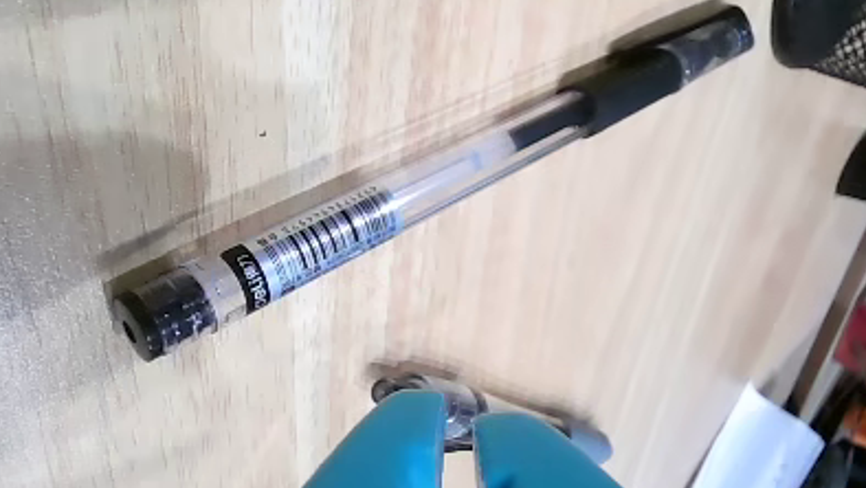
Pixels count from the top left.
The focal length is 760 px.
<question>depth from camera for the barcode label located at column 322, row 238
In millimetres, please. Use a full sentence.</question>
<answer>From where the picture was taken, the barcode label located at column 322, row 238 is about 155 millimetres away.</answer>
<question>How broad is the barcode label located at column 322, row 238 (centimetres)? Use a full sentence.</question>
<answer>Measured across, the barcode label located at column 322, row 238 comes to 1.2 centimetres.</answer>
